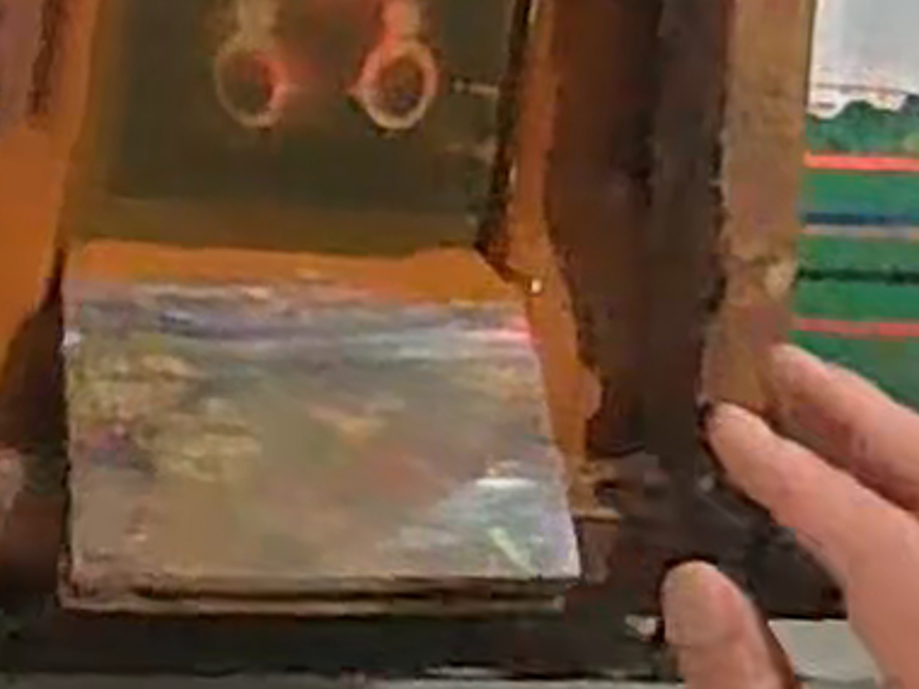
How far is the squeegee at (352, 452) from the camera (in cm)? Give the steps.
Edges: (63, 452), (563, 452)
True span ~ 12.0 cm
Apparent span = 563 - 63 = 500 px
Focal length ~ 1800 px
Distance = focal length * true span / apparent span = 1800 * 12.0 / 500 = 43.2 cm
